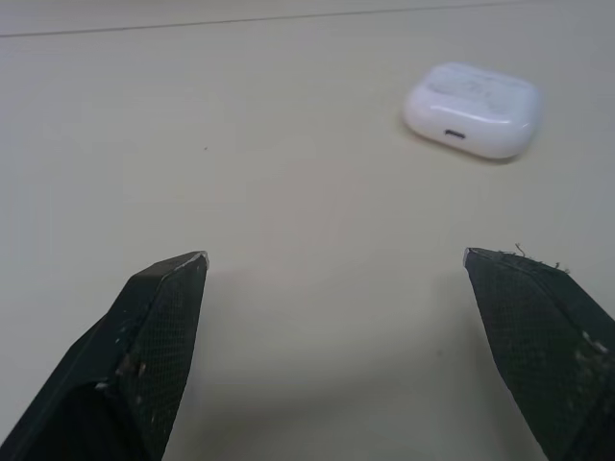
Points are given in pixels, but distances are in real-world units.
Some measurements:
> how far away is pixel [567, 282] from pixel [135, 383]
Somewhere around 0.080 m.
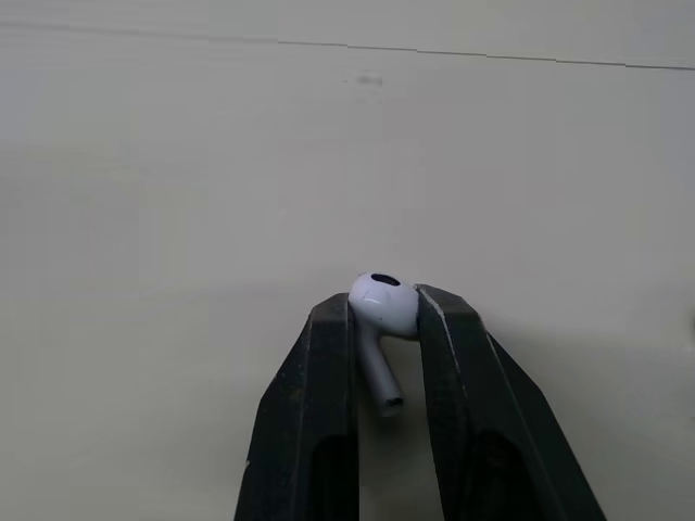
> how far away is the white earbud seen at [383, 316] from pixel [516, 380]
Somewhere around 0.032 m.
